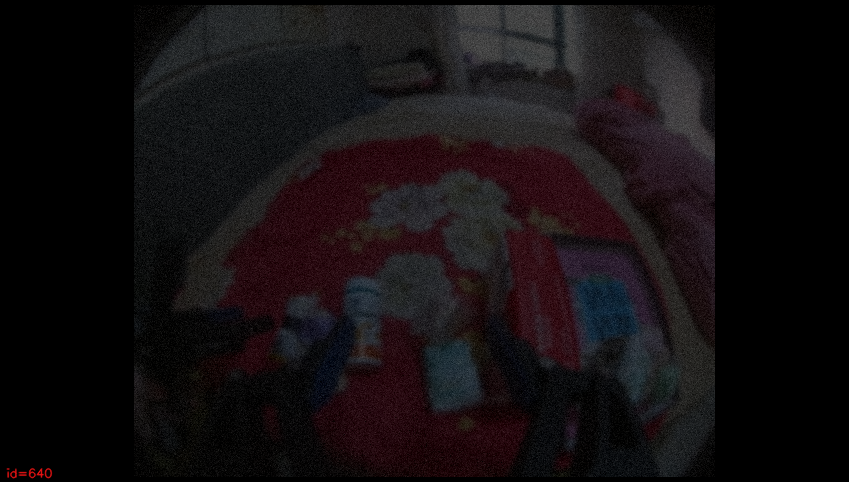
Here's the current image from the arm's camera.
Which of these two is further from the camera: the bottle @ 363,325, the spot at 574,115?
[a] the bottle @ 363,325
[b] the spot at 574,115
b
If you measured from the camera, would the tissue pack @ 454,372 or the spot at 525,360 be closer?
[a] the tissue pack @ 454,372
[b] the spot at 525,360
b
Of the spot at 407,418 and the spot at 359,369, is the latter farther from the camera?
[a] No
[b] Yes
b
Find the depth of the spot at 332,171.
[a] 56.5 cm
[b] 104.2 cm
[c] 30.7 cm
a
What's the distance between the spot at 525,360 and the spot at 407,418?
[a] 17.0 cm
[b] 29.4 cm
a
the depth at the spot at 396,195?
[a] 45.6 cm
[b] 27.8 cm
a
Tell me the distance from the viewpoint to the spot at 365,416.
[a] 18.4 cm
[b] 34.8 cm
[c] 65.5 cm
a
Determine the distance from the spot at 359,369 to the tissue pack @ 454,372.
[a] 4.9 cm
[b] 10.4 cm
b
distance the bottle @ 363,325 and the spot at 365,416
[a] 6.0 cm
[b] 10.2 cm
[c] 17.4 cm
b
